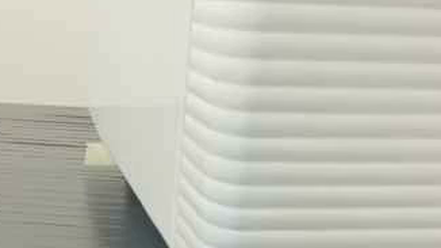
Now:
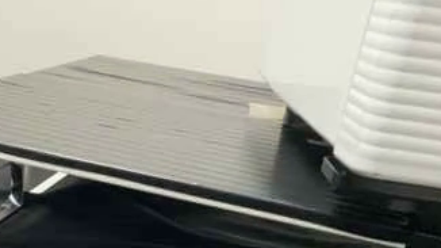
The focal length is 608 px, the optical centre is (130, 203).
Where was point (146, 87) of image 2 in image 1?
out of view
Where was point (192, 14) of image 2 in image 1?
[15, 36]
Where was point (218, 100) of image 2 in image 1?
[51, 144]
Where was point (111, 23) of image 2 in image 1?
out of view
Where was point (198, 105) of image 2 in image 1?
[25, 156]
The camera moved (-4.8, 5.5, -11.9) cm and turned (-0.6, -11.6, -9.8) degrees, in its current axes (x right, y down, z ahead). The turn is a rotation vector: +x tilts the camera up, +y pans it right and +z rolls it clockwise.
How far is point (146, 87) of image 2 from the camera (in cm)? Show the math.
Match in image 1: out of view, so can't triangulate
Depth by eye ≈ 75.2 cm
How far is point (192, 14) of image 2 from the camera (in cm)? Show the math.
Match in image 1: (15, 36)
Lens distortion: small
Corrected for the turn = (15, 36) rotated by (0.6, 11.6, 9.8) degrees = (169, 25)
Shift in x = 169 − 192 = -23 px
Pixels from centre = 169 − 130 = 39 px
Depth = (focal length × move right − pixels from centre × move ahead) ÷ shift = (608 × (-4.8) − 39 × (-11.9)) ÷ (-23) = (-2918.4 − (-464.1)) ÷ (-23) = -2454.3 ÷ (-23) = 106.7 cm
